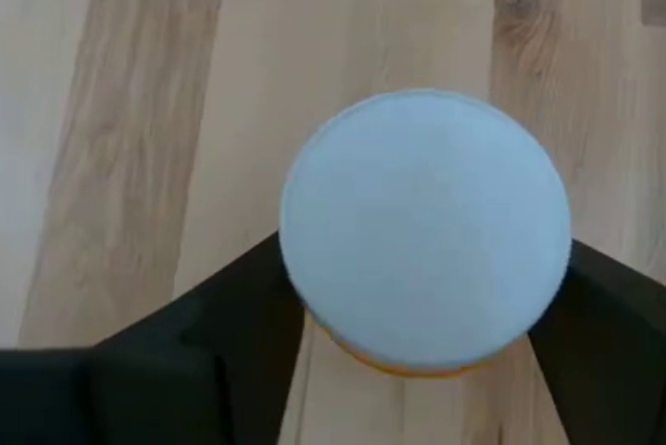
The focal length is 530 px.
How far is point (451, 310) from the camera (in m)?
0.076
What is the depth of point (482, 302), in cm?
7.6
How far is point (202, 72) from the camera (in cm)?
16.9
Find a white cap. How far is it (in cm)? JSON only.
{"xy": [427, 211], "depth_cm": 7.9}
